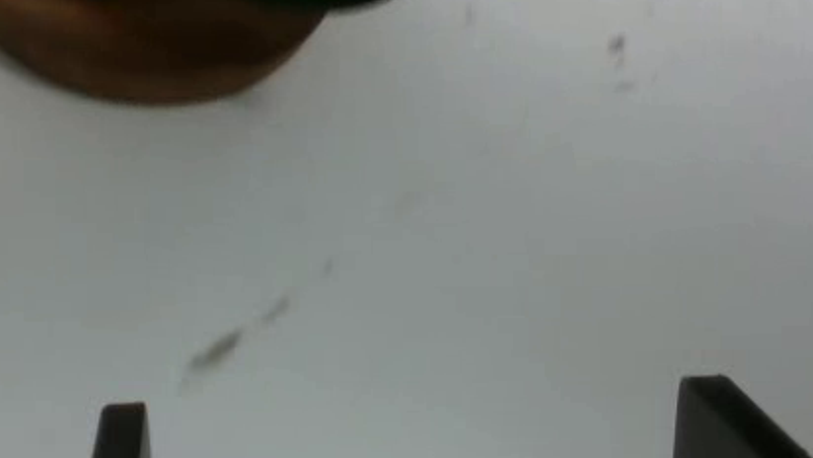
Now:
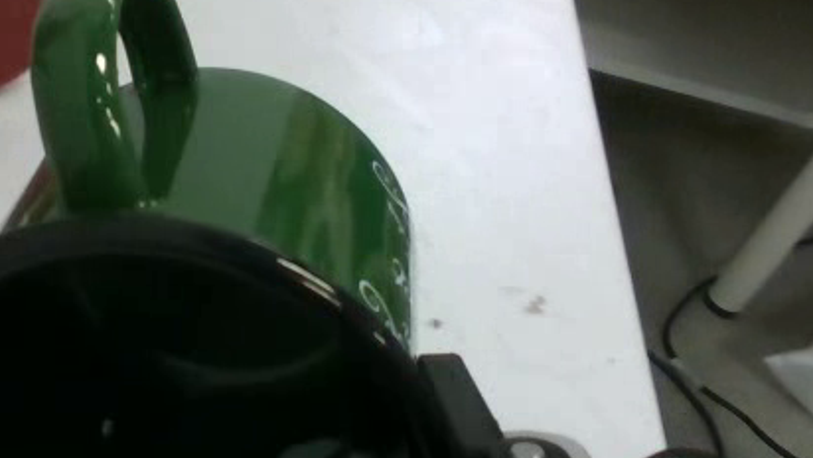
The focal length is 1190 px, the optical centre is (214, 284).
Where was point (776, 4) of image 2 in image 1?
out of view
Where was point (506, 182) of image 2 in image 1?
out of view
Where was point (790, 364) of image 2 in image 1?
out of view
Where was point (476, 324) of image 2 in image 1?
out of view
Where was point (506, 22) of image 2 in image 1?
out of view
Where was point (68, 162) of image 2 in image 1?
out of view
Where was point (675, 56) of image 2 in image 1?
out of view
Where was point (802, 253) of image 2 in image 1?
out of view
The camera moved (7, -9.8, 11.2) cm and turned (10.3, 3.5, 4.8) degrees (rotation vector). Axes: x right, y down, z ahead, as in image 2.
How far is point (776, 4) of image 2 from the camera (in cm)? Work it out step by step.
Match in image 1: out of view, so can't triangulate
Depth ≈ 165.2 cm
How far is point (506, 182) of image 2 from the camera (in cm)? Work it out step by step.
Match in image 1: out of view, so can't triangulate
Depth ≈ 54.7 cm
